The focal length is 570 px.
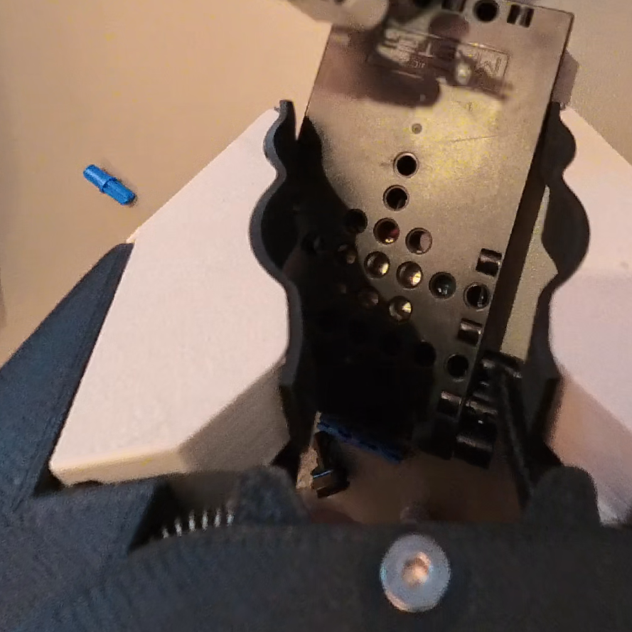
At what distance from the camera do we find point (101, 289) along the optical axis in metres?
0.091

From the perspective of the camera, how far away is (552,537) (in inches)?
2.15

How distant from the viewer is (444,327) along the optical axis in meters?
0.127

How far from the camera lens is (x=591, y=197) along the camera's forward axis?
3.57 inches

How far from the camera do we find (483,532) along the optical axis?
0.186 feet

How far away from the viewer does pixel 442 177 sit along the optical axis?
0.123 m

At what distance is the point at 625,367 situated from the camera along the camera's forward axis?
69 millimetres

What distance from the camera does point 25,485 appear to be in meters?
0.072
